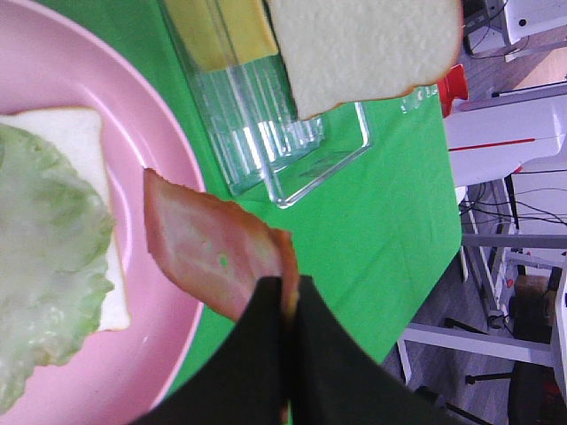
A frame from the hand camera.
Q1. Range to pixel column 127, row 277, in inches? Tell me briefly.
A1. Along the camera's viewing axis, pixel column 127, row 277 is 9.0 inches out.

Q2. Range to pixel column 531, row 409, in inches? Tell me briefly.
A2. Along the camera's viewing axis, pixel column 531, row 409 is 82.5 inches out.

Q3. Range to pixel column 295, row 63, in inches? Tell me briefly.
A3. Along the camera's viewing axis, pixel column 295, row 63 is 13.5 inches out.

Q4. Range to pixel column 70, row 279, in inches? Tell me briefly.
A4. Along the camera's viewing axis, pixel column 70, row 279 is 7.4 inches out.

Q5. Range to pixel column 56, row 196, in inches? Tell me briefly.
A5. Along the camera's viewing axis, pixel column 56, row 196 is 7.2 inches out.

